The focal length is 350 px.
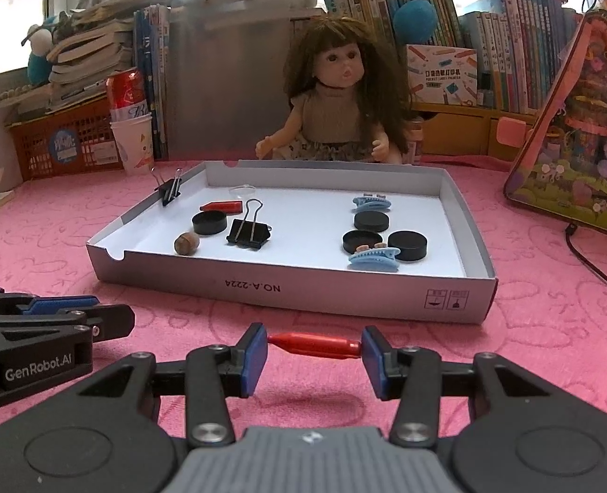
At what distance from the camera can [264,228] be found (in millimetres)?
300

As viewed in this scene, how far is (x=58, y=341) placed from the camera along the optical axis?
3.95 inches

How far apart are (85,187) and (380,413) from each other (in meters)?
0.585

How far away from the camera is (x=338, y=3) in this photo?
48.9 centimetres

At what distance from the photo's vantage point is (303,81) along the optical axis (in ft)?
1.473

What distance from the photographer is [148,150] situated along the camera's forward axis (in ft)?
1.793

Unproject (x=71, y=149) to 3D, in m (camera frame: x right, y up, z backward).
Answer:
(-0.491, 0.204, -0.602)

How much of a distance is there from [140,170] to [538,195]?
0.596m

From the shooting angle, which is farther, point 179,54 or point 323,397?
point 179,54

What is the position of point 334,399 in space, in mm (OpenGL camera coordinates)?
(16, -78, -166)

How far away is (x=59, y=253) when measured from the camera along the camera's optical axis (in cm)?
31.0

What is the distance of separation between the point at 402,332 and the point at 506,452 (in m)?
0.162

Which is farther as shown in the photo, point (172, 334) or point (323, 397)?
point (172, 334)

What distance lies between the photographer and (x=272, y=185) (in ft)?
1.397

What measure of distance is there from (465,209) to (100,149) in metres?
0.645

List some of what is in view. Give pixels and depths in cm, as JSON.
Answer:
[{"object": "lid", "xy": [289, 294], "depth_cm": 21.9}, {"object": "red pointed cap", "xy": [315, 344], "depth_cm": 14.3}]

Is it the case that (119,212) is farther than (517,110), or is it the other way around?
(517,110)

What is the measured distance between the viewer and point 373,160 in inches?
17.93
